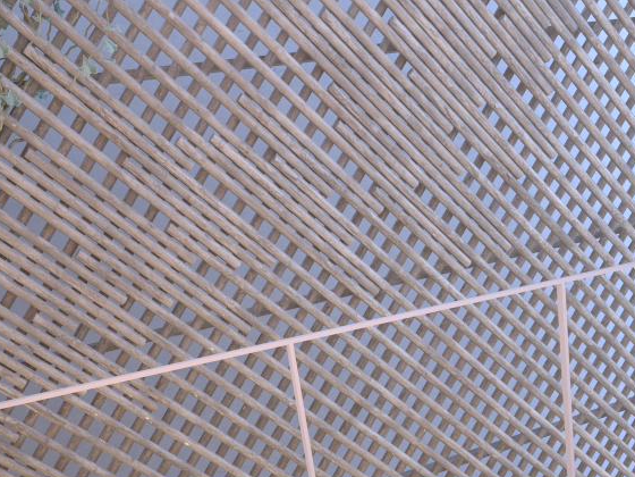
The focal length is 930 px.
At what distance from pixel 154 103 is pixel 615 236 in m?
1.99

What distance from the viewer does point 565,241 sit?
395 centimetres

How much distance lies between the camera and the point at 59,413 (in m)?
3.06

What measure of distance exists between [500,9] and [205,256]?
148 cm

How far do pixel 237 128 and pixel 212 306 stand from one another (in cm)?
155

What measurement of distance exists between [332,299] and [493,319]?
1.93 m

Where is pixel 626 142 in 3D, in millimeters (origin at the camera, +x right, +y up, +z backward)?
(1256, 365, -4085)

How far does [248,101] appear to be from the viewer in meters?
3.31

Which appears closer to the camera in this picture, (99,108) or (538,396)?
(99,108)

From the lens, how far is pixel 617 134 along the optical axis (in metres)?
4.07

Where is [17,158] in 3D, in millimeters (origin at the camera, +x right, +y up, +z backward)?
(-870, 207, -2973)

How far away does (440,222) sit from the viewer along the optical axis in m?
3.66

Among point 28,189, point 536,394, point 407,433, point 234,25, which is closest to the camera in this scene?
point 28,189

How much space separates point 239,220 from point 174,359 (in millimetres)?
505

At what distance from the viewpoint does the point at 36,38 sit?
3.01 m

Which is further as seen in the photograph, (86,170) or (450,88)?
(450,88)

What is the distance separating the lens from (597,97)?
408 centimetres

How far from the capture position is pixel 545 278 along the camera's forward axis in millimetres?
3927

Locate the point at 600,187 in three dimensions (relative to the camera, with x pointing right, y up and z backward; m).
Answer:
(1.17, 0.19, -4.10)

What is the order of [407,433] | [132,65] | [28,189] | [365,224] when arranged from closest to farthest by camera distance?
[28,189], [407,433], [132,65], [365,224]

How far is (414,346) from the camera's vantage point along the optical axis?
368 centimetres

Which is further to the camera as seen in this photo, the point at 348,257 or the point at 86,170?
the point at 348,257

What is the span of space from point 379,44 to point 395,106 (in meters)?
0.23
